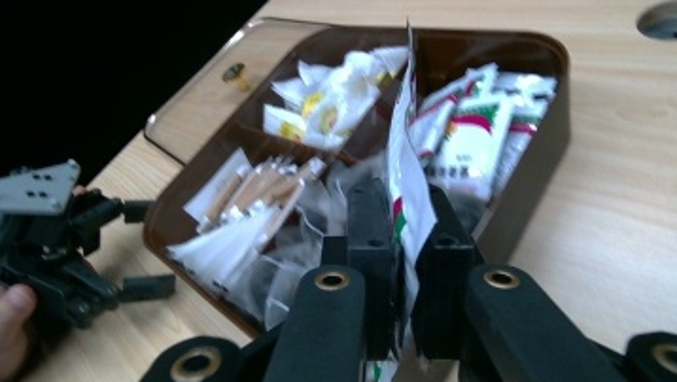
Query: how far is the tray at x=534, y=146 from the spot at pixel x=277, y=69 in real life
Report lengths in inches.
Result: 9.9 inches
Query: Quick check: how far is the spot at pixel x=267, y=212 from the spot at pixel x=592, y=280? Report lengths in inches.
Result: 8.0 inches
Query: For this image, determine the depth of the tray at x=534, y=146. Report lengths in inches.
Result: 8.7 inches
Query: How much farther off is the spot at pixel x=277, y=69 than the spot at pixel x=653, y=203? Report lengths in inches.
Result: 6.2 inches
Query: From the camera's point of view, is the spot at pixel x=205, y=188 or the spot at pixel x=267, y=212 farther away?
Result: the spot at pixel x=205, y=188
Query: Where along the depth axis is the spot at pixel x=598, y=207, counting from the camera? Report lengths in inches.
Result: 9.5 inches
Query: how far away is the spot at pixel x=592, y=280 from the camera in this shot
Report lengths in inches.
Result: 8.7 inches
